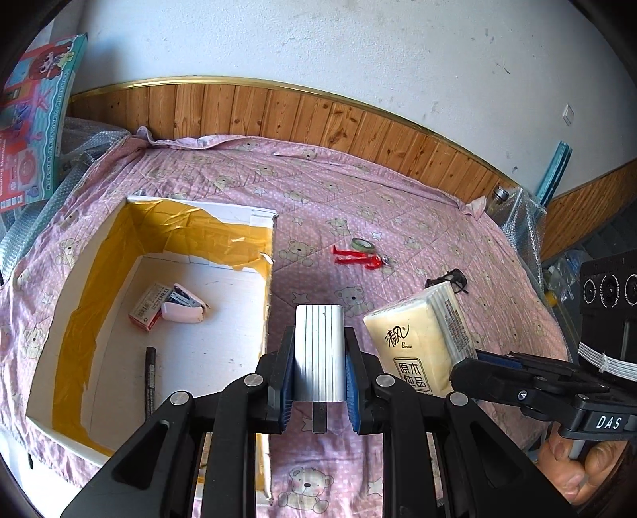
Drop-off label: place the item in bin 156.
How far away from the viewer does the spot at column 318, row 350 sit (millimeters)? 98
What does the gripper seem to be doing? Holding a ribbed, silvery-white block
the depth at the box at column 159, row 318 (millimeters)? 279
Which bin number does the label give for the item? Bin 156
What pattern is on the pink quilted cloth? It is printed with small teddy bears.
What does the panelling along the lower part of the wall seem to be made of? It seems to be made of wood.
